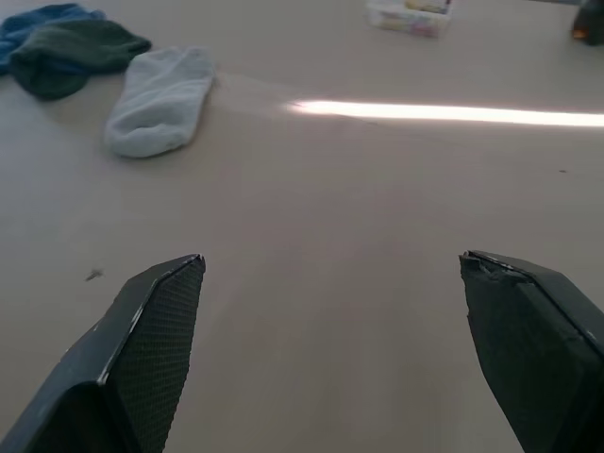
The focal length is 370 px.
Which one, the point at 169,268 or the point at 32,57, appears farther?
the point at 32,57

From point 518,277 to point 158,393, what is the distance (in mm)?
74

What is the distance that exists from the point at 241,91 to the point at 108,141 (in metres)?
0.125

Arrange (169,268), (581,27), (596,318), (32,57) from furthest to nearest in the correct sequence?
(581,27) → (32,57) → (169,268) → (596,318)

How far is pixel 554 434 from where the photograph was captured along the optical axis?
0.062 metres

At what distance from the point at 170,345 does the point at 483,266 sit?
0.240ft

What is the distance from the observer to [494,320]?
0.080 metres

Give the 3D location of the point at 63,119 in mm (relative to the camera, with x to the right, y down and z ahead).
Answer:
(-195, -90, 305)

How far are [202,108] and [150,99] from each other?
4.2cm

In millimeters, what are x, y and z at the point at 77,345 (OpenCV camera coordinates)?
(-36, 20, 61)

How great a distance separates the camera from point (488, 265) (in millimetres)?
87

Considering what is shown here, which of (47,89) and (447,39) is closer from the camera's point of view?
(47,89)

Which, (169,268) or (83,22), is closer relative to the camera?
(169,268)

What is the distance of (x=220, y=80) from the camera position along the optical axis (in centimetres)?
34.9

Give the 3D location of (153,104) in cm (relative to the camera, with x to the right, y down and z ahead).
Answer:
(-11.2, -9.5, 28.5)

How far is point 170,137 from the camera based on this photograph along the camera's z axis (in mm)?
271

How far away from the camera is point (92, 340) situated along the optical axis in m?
0.061

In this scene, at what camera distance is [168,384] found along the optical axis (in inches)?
2.89

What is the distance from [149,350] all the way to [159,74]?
0.329 m

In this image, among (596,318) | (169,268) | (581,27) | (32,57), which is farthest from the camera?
(581,27)

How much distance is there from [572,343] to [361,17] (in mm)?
488

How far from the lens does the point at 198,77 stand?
1.091 feet

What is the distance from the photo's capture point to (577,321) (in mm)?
61
